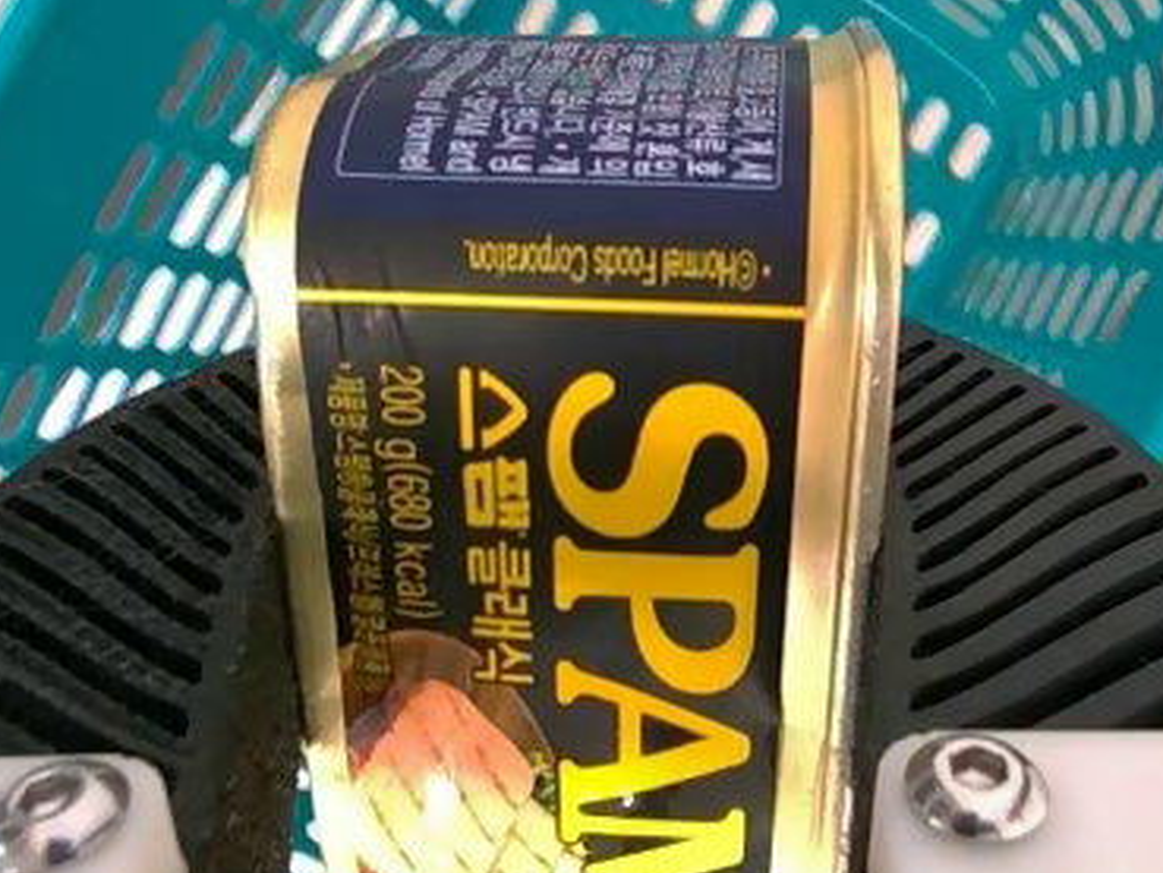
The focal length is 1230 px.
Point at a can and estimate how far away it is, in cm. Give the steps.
Pixel: (572, 275)
Edges: (285, 526), (877, 526)
Apparent size = 877 − 285 = 592 px
Physical size ≈ 4.7 cm
Distance from the camera = focal length × physical size ÷ apparent size = 1230 × 4.7 ÷ 592 = 9.8 cm
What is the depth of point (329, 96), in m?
0.096
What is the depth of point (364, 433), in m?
0.095
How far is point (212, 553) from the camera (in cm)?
9.4
